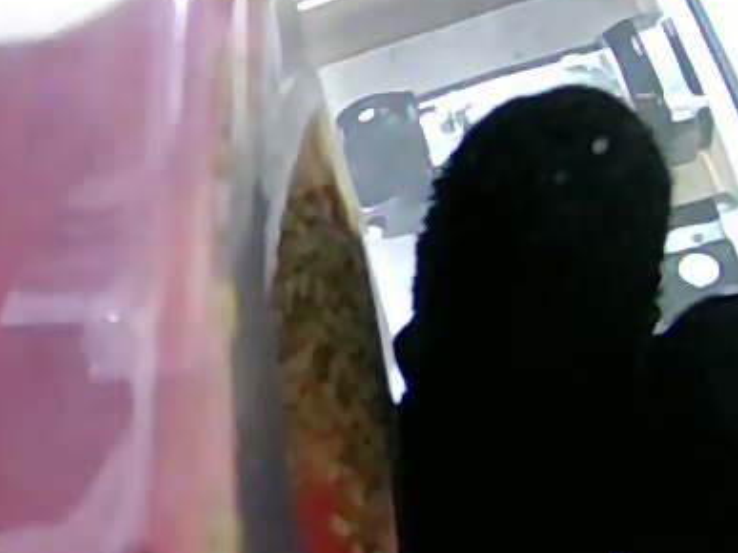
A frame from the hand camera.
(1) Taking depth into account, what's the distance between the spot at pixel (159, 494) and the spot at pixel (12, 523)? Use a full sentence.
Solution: Between the spot at pixel (159, 494) and the spot at pixel (12, 523), the distance is 1.0 centimeters.
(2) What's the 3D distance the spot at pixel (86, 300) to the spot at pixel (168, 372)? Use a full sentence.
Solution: A straight line from the spot at pixel (86, 300) to the spot at pixel (168, 372) would be 0.9 centimeters long.
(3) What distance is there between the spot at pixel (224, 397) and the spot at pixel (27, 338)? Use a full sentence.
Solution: The distance of the spot at pixel (224, 397) from the spot at pixel (27, 338) is about 1.5 centimeters.
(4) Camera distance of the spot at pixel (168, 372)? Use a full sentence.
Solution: From the lens, the spot at pixel (168, 372) is about 6.9 centimeters away.
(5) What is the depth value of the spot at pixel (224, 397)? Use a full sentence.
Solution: From the lens, the spot at pixel (224, 397) is about 6.9 centimeters away.
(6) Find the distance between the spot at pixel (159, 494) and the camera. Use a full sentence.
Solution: The distance from the camera to the spot at pixel (159, 494) is 6.4 centimeters.
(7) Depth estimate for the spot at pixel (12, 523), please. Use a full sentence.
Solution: The spot at pixel (12, 523) has a depth from the camera of 6.4 centimeters.
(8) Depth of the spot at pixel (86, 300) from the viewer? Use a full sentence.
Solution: Measured from the camera, the spot at pixel (86, 300) is 7.2 centimeters away.
